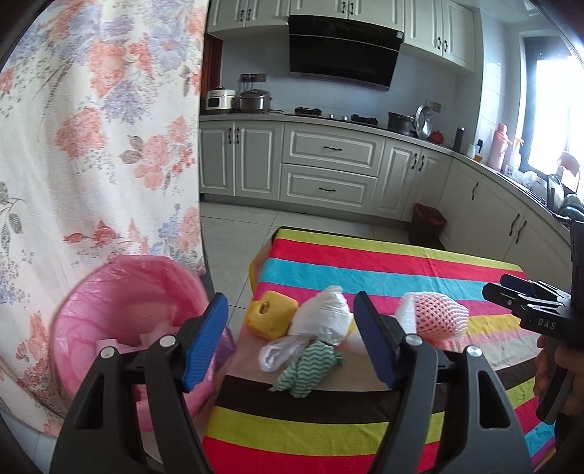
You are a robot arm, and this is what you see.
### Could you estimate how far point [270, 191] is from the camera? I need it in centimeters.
179.5 cm

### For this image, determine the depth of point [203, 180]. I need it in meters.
1.827 m

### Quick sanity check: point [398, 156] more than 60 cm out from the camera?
yes

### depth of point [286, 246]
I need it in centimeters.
46.8 cm

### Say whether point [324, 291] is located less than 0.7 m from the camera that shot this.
yes

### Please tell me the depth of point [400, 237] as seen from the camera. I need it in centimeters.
171.2 cm

